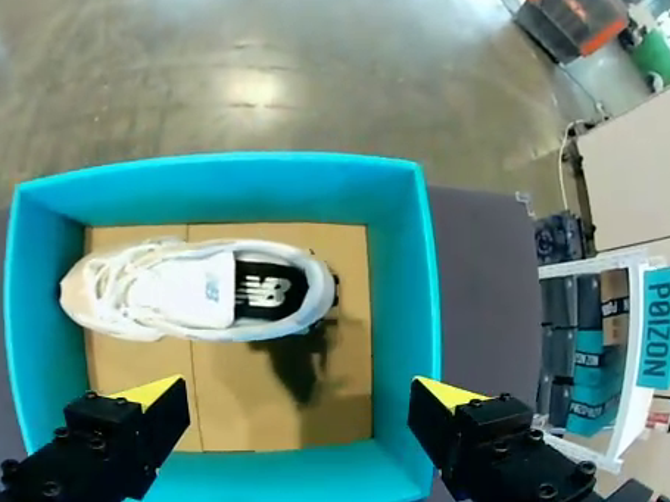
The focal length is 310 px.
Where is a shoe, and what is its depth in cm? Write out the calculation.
Position in the image: (231, 289)
Edges: (198, 243), (198, 339)
Apparent size = 339 - 243 = 96 px
Real size ~ 7.9 cm
Distance from the camera = focal length * real size / apparent size = 310 * 7.9 / 96 = 25.5 cm
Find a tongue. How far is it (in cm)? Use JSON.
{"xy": [189, 290], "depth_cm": 24.3}
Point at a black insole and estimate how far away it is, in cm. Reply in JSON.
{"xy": [271, 290], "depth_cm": 30.2}
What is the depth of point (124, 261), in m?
0.242
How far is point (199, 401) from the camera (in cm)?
32.0
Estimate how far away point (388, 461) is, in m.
0.277
